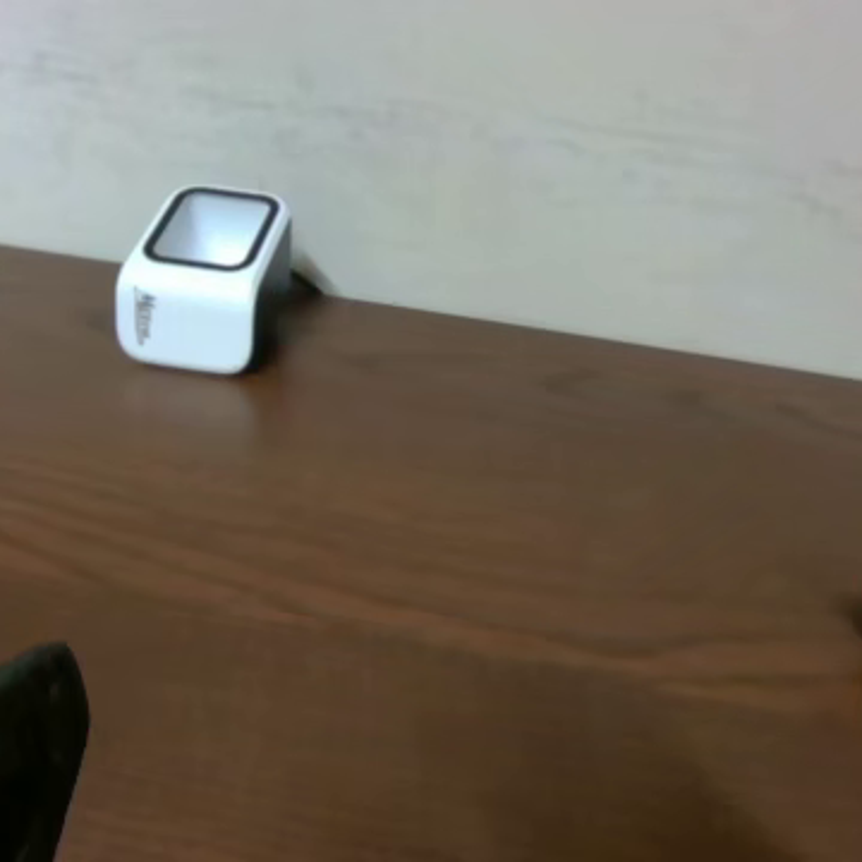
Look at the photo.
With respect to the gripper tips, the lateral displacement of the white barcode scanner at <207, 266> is sixteen centimetres left.
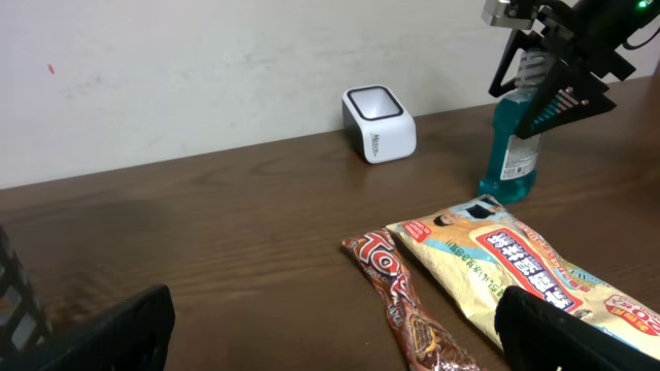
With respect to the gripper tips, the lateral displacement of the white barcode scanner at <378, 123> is seven centimetres right.
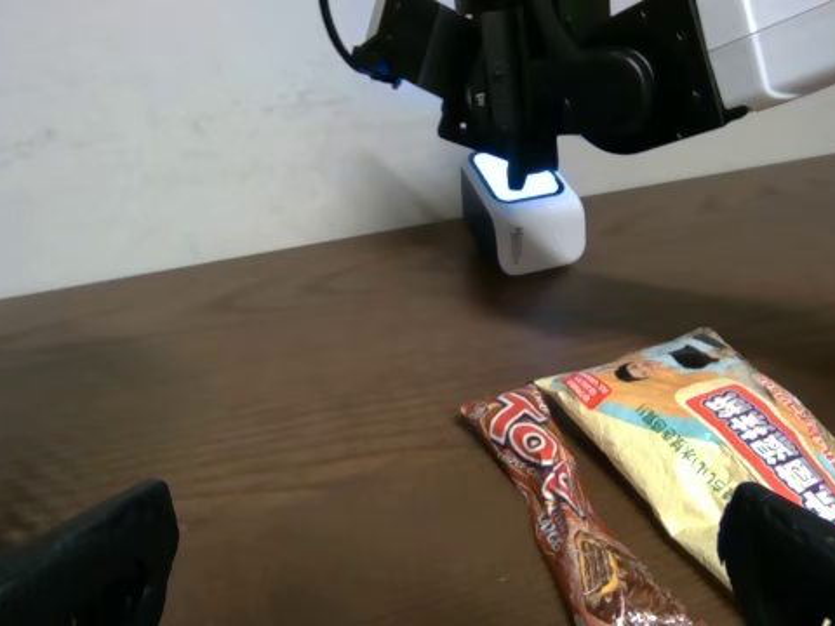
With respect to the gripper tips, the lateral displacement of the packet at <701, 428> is thirteen centimetres right.
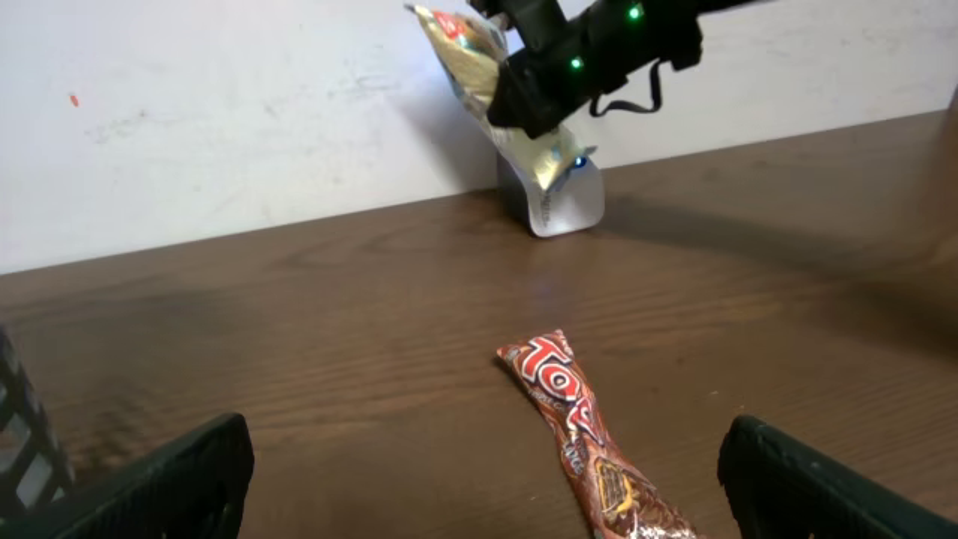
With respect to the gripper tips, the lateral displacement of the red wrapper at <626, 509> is seven centimetres right.
